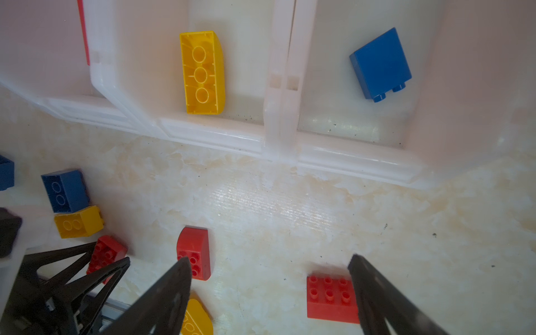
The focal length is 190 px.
If a robot used the blue block near (378, 60)'s position as its estimate of where the yellow brick near (81, 224) is, which way would that estimate be off in the image, left or right?

right

Suppose the planner mirrors the frame horizontally. Which side, right or left, holds the blue block near (378, 60)?

left

Mirror this picture across its vertical midline: is the yellow brick near (81, 224) now left or right of centre?

right

